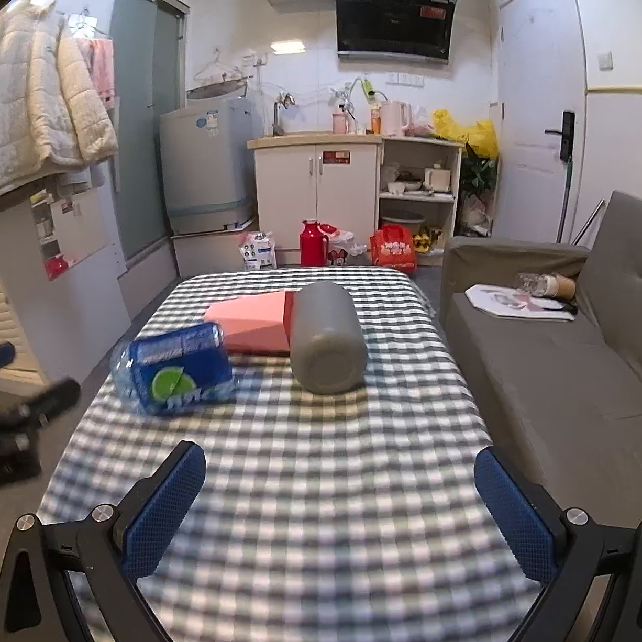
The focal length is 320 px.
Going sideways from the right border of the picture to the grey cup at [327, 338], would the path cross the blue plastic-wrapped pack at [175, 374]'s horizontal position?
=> No.
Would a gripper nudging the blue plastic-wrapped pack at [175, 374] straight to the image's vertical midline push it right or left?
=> Right.
